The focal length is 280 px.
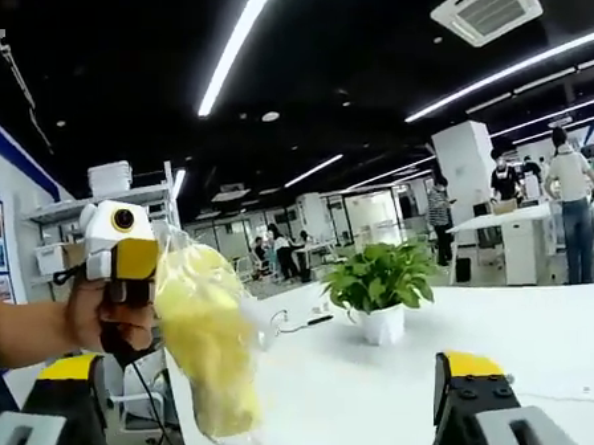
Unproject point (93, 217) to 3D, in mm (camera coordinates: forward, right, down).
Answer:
(232, -208, -7)

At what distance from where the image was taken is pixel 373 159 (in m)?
5.644

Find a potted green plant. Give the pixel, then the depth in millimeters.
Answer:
[378,281], 738 millimeters

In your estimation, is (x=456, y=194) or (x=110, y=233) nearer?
(x=110, y=233)

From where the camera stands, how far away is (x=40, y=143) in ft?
6.429

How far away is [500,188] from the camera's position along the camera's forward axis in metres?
3.294

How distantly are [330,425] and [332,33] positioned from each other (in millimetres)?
2625

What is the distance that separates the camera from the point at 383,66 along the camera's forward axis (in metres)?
2.666

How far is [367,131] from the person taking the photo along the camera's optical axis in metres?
4.629

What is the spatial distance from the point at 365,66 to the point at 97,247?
3.131 meters

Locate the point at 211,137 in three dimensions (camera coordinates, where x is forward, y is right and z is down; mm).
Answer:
(3648, -1172, -1211)

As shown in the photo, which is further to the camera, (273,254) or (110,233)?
(273,254)

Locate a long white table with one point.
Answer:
(586, 374)

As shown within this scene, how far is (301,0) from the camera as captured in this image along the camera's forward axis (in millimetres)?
1580

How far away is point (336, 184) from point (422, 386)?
5479 millimetres

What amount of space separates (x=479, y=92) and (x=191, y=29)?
439.6cm

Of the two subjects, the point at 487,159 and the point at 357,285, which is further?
the point at 487,159

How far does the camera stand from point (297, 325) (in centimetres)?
118.8

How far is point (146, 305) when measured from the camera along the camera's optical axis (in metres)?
0.228
